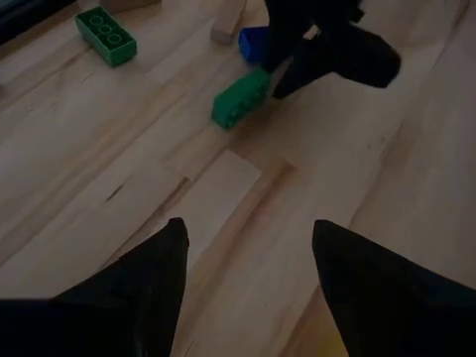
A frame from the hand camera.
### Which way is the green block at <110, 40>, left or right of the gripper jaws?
left

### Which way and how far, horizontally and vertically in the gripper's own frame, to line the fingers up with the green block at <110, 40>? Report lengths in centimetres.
left: 12.8 and up: 8.0

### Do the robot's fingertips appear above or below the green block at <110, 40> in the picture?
below

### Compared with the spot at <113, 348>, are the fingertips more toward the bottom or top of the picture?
top

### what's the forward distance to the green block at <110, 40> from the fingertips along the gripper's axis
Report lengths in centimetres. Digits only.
26.0

